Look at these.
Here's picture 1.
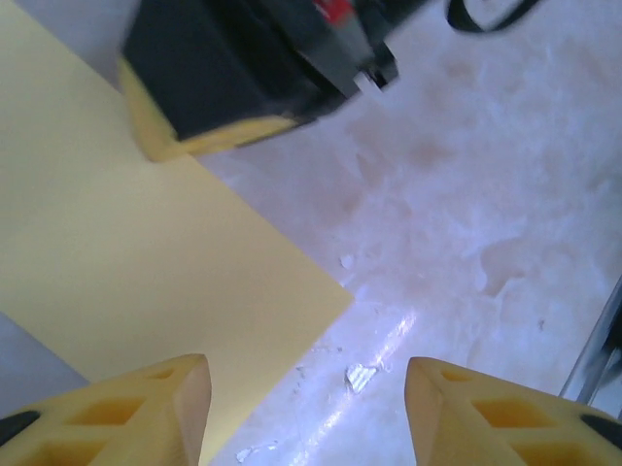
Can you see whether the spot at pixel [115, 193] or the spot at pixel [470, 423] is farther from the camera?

spot at pixel [115, 193]

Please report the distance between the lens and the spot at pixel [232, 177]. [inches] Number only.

7.5

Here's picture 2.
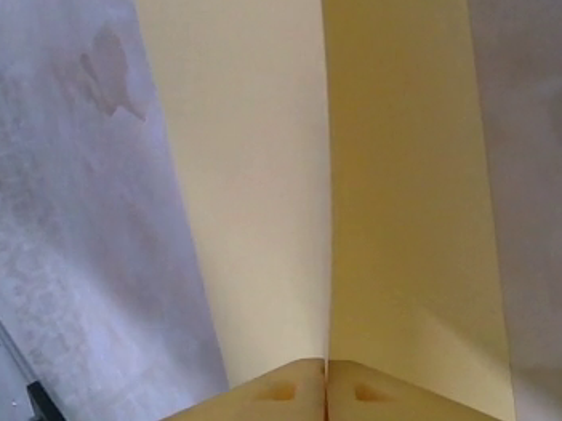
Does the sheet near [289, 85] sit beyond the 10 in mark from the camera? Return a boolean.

False

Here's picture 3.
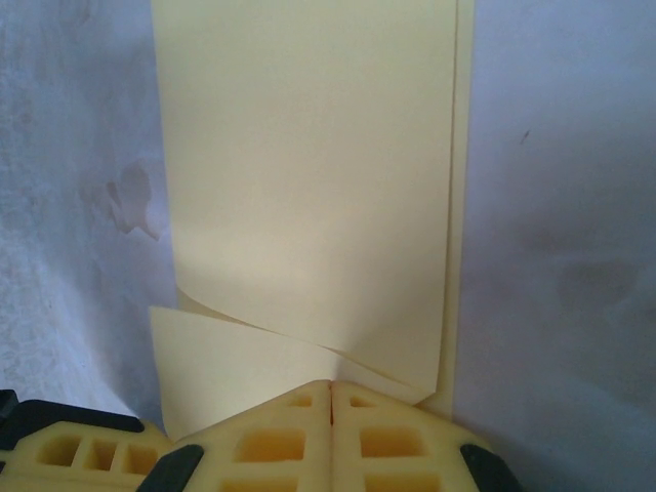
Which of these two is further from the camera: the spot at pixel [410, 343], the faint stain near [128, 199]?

faint stain near [128, 199]

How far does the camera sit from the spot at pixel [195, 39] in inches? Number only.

4.4

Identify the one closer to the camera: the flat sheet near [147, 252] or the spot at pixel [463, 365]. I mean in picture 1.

flat sheet near [147, 252]

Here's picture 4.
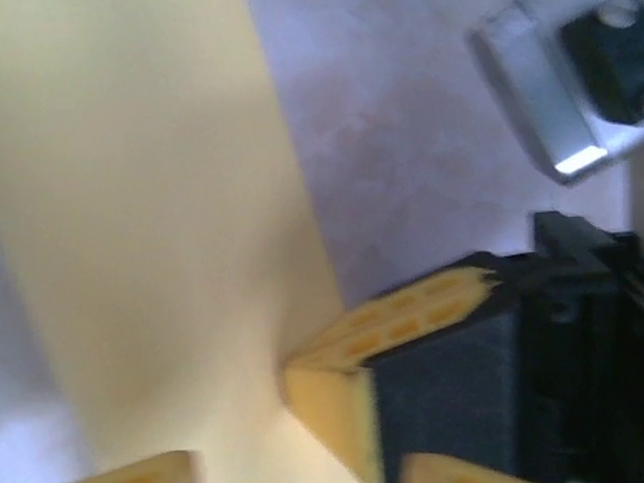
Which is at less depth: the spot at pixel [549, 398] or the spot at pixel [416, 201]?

spot at pixel [549, 398]

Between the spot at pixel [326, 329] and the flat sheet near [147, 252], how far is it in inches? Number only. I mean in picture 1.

3.6

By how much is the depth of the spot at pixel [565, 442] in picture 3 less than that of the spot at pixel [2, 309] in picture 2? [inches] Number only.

21.7

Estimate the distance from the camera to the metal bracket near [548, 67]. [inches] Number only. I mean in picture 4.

4.6

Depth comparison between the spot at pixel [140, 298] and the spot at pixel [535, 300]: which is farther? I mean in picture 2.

spot at pixel [140, 298]

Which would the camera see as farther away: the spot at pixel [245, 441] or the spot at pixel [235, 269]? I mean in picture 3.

spot at pixel [235, 269]

